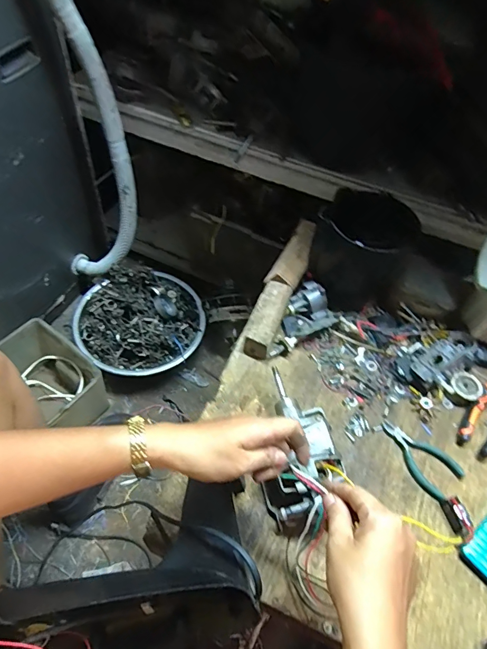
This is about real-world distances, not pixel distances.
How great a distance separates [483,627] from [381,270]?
457mm

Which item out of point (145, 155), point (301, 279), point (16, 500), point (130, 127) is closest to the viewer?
point (16, 500)

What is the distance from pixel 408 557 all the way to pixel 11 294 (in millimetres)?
996

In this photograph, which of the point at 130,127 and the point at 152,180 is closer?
the point at 130,127

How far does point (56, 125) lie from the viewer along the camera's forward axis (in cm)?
78.4

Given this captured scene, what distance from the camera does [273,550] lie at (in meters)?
0.472

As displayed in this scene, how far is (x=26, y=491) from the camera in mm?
307

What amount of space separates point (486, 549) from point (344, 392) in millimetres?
246

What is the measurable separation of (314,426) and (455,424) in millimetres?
234

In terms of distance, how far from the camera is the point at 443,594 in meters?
0.462

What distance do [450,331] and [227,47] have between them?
0.612m

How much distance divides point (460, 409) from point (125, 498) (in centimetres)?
61.9

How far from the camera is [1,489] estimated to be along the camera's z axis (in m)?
0.297

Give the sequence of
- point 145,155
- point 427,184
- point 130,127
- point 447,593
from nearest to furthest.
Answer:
point 447,593
point 427,184
point 130,127
point 145,155

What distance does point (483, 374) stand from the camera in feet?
2.144

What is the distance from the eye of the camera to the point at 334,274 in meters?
0.675

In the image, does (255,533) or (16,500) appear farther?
(255,533)

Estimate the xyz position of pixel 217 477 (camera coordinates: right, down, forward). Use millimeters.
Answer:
(-24, 135, 350)

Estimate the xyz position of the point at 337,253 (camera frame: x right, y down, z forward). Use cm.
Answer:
(13.8, -10.3, 65.6)

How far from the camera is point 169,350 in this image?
0.916 meters

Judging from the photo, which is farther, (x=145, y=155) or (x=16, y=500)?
(x=145, y=155)

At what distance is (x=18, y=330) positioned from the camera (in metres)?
0.829

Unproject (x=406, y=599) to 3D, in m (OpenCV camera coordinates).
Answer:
(0.116, 0.200, 0.293)
